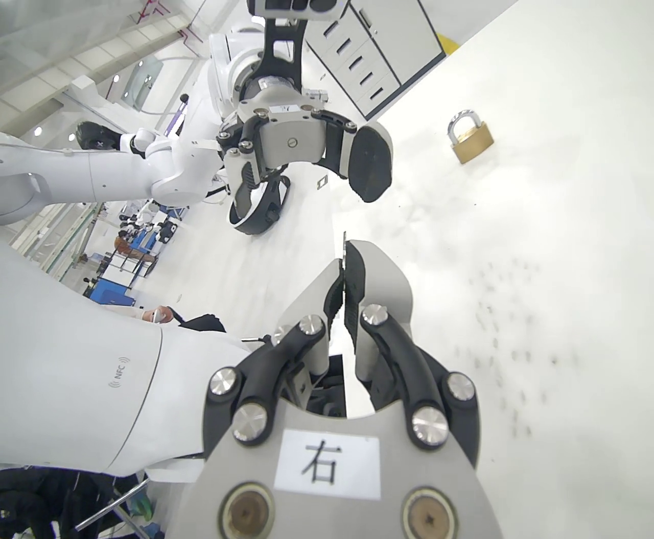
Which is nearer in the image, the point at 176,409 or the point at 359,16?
the point at 176,409

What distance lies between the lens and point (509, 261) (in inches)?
9.13

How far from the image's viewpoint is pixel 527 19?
1.177 ft

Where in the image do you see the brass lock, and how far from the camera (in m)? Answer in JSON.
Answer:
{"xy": [470, 137], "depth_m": 0.297}

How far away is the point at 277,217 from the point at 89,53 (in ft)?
17.40

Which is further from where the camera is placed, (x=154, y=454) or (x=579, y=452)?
(x=154, y=454)

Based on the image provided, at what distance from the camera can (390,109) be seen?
0.53 m

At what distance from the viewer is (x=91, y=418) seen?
25.5 cm

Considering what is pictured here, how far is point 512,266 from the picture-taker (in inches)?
8.95

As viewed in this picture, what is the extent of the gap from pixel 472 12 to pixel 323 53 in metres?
1.31

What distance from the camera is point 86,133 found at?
133.6 centimetres

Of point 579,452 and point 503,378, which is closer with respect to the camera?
point 579,452

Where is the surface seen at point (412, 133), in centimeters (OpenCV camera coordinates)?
(13.1, -20.6, 43.0)

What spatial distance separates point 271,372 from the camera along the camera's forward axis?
0.07m

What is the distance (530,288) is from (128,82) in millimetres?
6831

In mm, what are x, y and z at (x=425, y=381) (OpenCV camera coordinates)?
(25, 36, 67)

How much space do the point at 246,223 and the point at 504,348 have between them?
2052mm

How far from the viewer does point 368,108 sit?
1.97m
